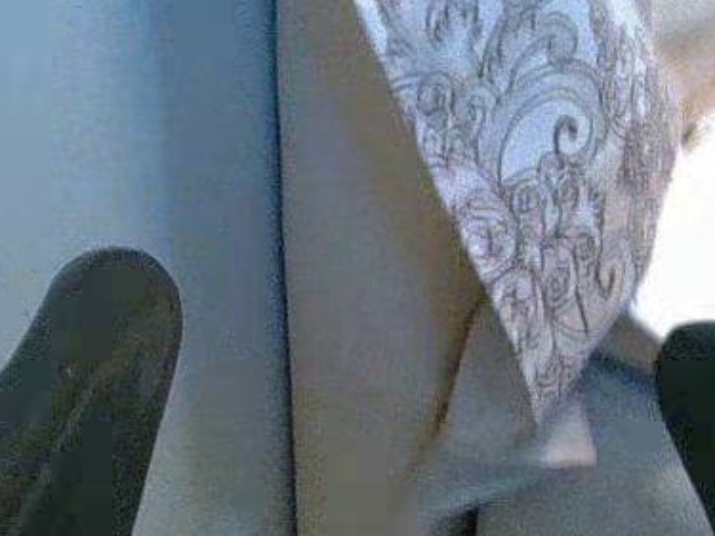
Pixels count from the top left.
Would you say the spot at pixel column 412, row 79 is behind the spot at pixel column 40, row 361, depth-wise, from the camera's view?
Yes
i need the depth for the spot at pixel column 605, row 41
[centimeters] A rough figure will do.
Roughly 37cm
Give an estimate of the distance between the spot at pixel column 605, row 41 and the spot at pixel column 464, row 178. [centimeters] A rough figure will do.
Roughly 11cm
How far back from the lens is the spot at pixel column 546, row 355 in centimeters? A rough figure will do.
Roughly 37cm
